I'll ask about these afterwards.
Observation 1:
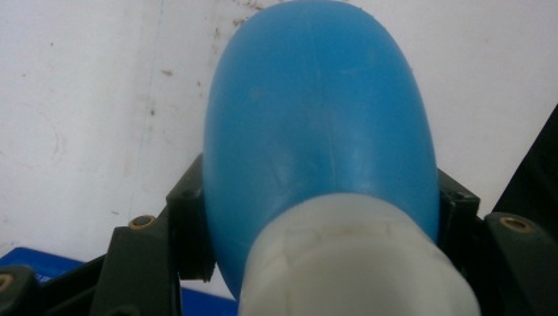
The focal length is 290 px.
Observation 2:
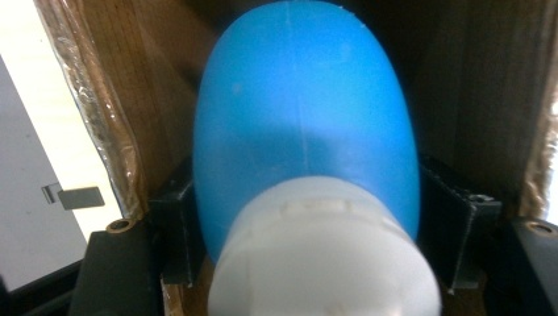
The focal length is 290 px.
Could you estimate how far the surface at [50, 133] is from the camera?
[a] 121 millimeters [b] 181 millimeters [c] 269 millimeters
c
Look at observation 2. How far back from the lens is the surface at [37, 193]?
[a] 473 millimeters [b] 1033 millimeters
b
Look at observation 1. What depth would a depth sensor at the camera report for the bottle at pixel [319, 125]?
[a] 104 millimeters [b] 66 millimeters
b
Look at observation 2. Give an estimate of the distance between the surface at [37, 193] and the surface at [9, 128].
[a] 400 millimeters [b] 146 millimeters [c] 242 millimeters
c
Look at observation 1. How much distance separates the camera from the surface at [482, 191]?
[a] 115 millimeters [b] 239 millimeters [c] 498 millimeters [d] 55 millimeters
b
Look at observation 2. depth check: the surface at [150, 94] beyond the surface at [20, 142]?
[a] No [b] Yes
a
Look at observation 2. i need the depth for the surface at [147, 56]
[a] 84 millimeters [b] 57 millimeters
a
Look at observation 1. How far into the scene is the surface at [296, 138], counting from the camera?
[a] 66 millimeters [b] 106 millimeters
a
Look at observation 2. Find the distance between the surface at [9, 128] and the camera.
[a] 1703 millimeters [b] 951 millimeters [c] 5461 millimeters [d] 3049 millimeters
b
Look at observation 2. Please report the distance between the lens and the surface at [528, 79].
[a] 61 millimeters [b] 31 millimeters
a
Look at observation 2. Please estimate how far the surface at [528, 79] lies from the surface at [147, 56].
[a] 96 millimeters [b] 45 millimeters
a
